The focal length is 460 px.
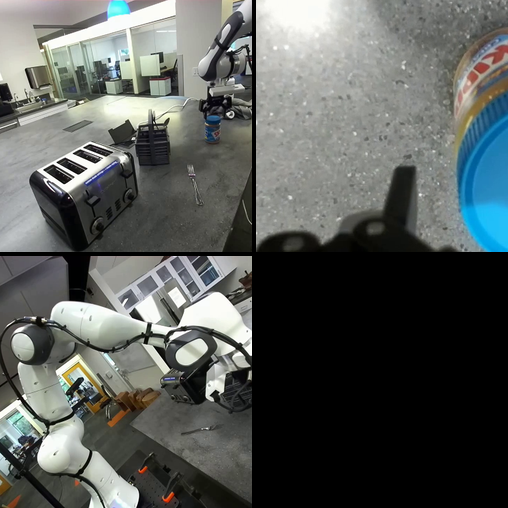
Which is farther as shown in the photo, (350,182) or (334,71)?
(350,182)

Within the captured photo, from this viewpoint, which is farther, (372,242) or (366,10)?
(366,10)

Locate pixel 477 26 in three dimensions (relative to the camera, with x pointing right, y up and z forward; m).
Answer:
(0.055, 0.058, 0.261)

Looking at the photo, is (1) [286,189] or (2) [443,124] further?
(1) [286,189]

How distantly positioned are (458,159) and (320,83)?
14.3cm

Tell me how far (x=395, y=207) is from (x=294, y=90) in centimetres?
17.7

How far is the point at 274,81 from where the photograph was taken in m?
0.291

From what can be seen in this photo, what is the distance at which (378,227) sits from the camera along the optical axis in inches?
4.59

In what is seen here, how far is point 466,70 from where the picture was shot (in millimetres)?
230

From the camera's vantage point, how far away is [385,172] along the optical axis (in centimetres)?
30.4

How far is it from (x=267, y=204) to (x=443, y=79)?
0.147 metres

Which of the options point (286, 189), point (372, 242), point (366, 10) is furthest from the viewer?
point (286, 189)

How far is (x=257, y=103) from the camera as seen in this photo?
0.977ft

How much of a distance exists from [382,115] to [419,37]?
5.4 centimetres

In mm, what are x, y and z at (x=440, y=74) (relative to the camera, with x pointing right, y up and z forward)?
(35, 31, 275)

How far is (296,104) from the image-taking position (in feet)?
0.965

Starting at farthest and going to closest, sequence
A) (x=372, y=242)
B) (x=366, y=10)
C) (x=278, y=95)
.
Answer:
(x=278, y=95), (x=366, y=10), (x=372, y=242)

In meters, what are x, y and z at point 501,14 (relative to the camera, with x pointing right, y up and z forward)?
(0.068, 0.064, 0.257)

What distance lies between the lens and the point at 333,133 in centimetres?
29.8

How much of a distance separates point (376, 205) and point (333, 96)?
8.1 centimetres

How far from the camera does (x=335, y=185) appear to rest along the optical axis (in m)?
0.313

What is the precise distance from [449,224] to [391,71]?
11.3 centimetres

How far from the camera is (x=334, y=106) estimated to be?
29.2 centimetres
